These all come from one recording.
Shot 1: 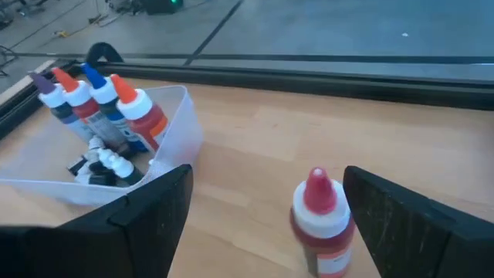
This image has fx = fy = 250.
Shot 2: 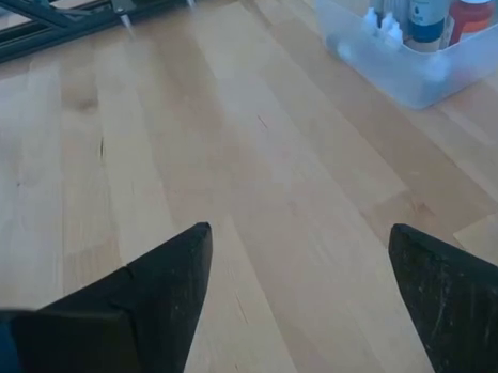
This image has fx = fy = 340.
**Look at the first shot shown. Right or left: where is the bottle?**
left

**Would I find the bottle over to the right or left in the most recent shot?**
right

